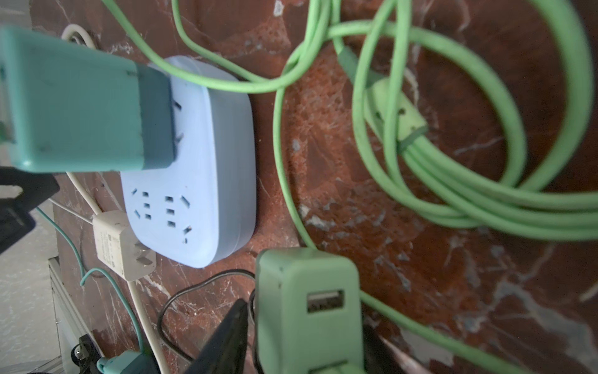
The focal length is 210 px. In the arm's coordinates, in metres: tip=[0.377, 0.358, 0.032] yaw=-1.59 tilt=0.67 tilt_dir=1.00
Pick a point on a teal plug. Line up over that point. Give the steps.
Teal plug: at (86, 104)
Spot straight below the gripper: (289, 308)
Gap right in the image ≈ -0.053 m
Gap up in the image ≈ 0.080 m
Image right, in the arm's axes = (cos(yaw), sin(yaw)) = (cos(-1.59), sin(-1.59)) = (-0.019, -1.000)
Image up, in the arm's axes = (-sin(yaw), cos(yaw)) = (1.000, -0.019)
Move = gap right × image right + gap up × image up = -0.053 × (-0.019, -1.000) + 0.080 × (1.000, -0.019) = (0.081, 0.051) m
Goal = tip + move = (0.377, 0.358) + (0.081, 0.051) = (0.458, 0.409) m
Distance to move = √(0.081² + 0.051²) = 0.096 m
Lined up before the move (within 0.02 m)? 0.096 ≥ 0.02, so no
